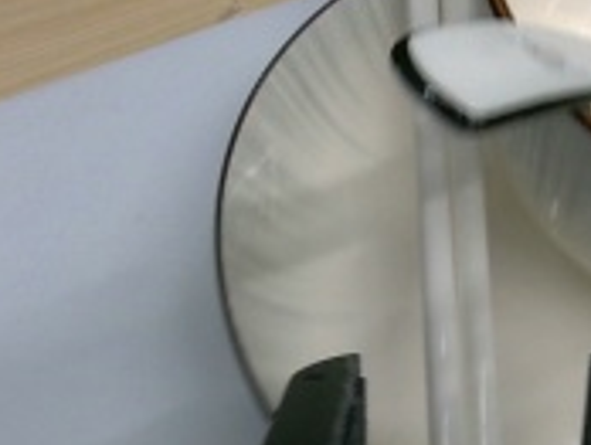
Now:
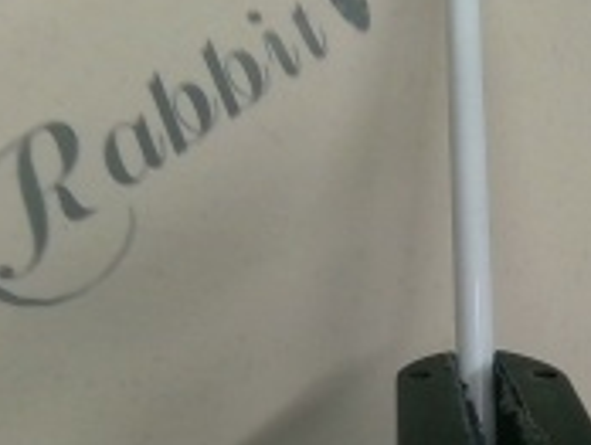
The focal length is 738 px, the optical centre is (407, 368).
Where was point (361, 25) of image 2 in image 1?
out of view
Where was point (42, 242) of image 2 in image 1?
out of view
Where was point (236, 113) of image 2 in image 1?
out of view
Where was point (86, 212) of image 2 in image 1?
out of view
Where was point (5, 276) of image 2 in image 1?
out of view
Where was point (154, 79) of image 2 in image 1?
out of view
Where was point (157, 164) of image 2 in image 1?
out of view
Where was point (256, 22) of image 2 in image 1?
out of view
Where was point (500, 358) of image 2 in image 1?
on the gripper
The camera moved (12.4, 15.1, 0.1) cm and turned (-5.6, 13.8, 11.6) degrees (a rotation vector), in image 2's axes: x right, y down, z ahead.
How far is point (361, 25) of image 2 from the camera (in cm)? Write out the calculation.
Match in image 1: out of view, so can't triangulate
Depth ≈ 15.8 cm
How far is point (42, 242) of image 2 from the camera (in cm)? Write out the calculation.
Match in image 1: out of view, so can't triangulate
Depth ≈ 12.8 cm
